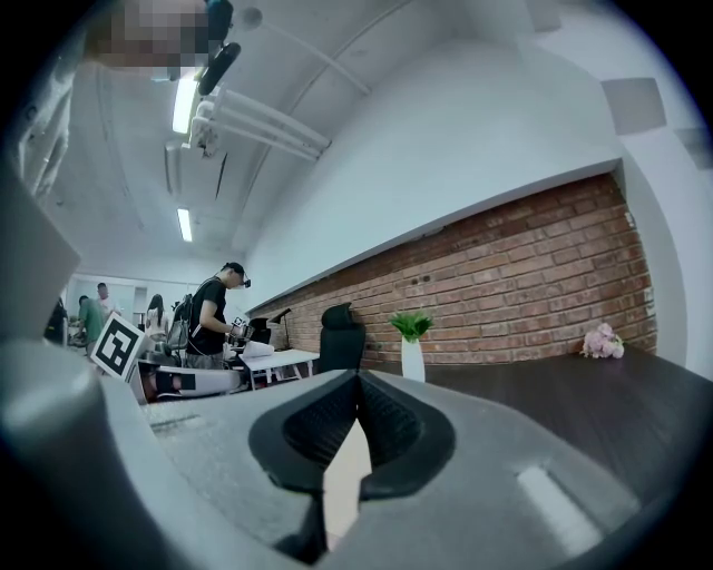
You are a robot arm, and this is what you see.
Input: The surface at <447, 199> is how far from the camera? Round it. Answer in a sentence.
Output: I'd estimate 67cm.
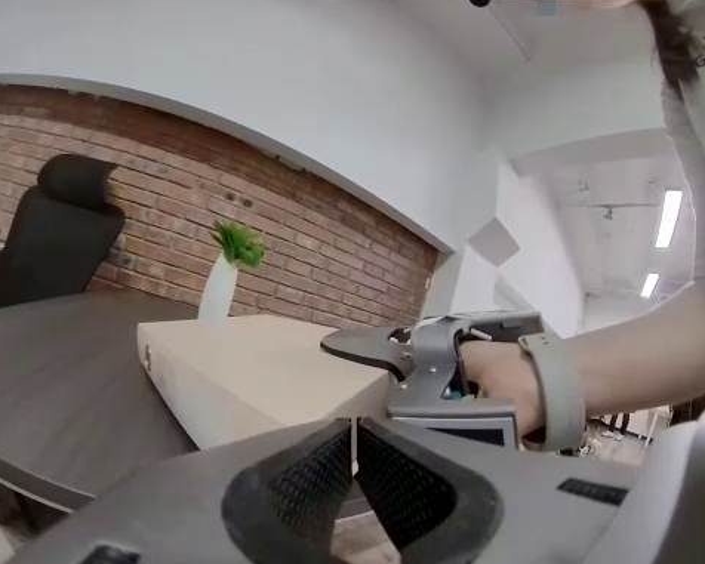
Input: The surface at <339, 205> is how far from the camera? Round it. Answer in a sentence.
Output: I'd estimate 104cm.
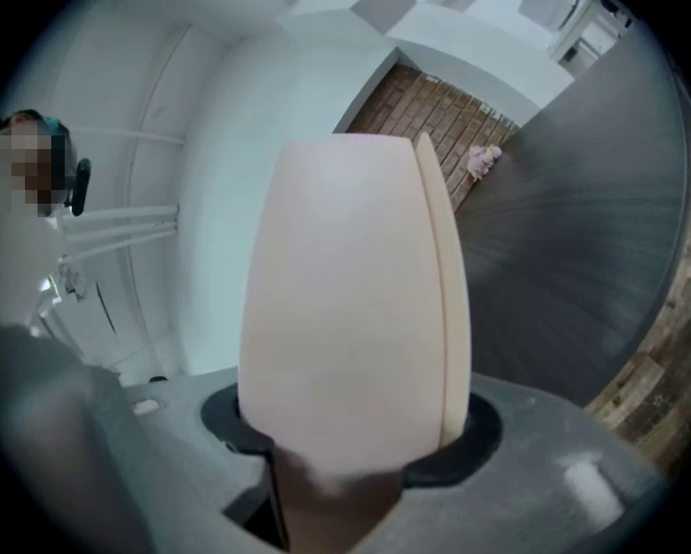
Input: The surface at <392, 118> is how far from the camera? Round it. Answer in a sentence.
Output: I'd estimate 66cm.
